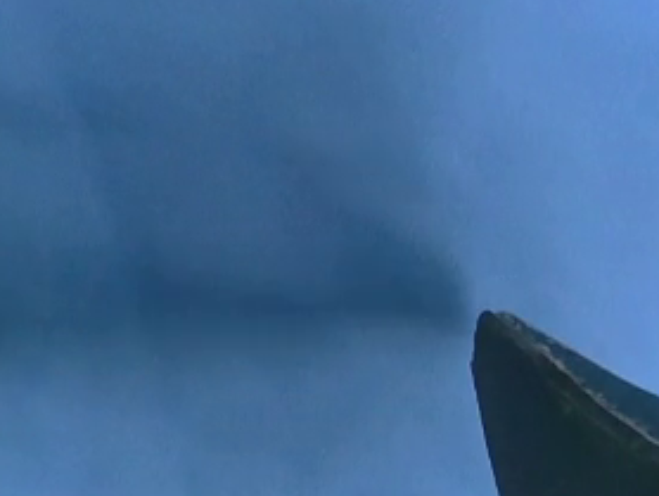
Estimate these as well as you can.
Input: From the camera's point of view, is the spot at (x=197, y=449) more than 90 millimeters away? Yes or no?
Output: yes
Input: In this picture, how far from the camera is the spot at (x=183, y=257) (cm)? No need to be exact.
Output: 15 centimeters or so.
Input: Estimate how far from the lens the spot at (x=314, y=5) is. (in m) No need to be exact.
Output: 0.14 meters from the camera.
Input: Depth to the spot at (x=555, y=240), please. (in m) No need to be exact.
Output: The spot at (x=555, y=240) sits about 0.16 meters away.
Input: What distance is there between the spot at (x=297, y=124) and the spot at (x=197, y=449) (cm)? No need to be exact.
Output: About 6 centimeters, straight-line.
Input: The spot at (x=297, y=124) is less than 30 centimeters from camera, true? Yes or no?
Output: yes
